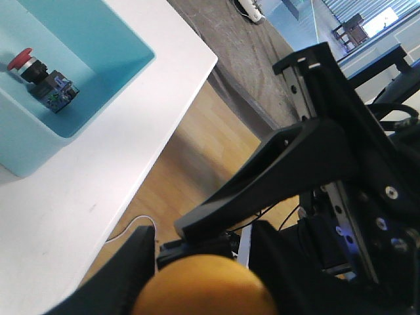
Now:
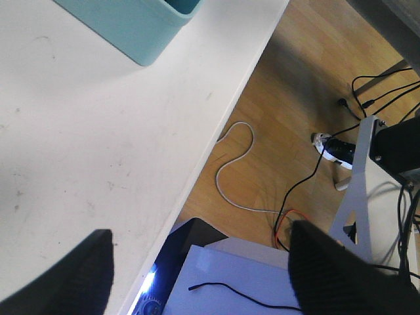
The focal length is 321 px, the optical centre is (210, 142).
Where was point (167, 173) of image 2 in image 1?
[30, 299]
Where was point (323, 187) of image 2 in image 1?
hidden
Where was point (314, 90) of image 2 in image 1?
[215, 185]
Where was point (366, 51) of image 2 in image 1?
hidden
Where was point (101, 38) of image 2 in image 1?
out of view
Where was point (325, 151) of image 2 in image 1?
hidden
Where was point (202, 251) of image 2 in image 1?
out of view
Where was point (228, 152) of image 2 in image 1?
hidden
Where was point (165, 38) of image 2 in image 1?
[46, 155]
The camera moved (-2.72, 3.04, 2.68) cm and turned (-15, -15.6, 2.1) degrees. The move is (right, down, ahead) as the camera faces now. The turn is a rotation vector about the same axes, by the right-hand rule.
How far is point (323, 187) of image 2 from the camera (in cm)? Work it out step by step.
Same point in image 1: hidden, so can't triangulate
Depth by eye ~ 141.3 cm
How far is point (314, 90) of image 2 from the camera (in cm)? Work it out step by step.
Same point in image 1: (215, 185)
Lens distortion: small
With the camera's turn undone = (215, 185) rotated by (15, 15.6, -2.1) degrees = (306, 98)
Parallax in x = 306 - 314 = -8 px, too small to triangulate
Depth by eye ~ 155.9 cm
